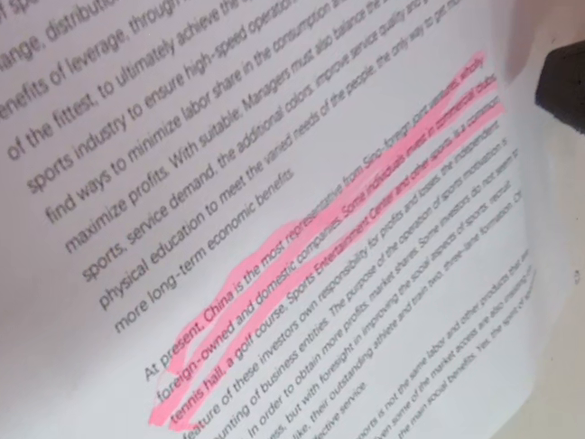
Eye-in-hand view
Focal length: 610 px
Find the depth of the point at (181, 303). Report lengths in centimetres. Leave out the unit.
13.3
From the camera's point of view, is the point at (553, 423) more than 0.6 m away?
no
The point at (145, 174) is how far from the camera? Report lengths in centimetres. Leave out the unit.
12.6
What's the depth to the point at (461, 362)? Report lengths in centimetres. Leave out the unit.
21.2
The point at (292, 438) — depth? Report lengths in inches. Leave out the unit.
6.3
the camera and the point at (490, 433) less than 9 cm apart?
no
